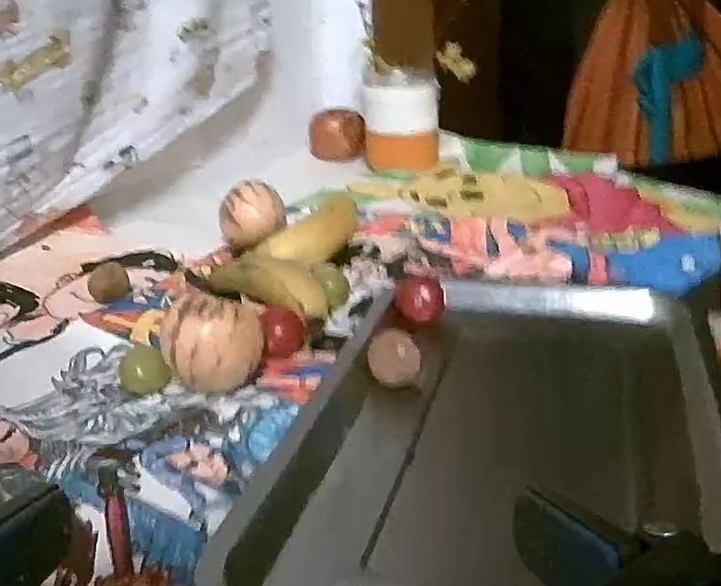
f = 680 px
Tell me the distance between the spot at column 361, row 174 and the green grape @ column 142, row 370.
44.4 centimetres

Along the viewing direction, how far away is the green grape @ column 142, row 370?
34.6 centimetres

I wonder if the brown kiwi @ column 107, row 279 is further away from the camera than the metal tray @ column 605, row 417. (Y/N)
Y

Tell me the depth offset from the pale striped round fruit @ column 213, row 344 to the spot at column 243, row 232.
18.8 centimetres

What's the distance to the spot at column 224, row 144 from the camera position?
70.9 centimetres

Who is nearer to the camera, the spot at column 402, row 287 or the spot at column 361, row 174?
the spot at column 402, row 287

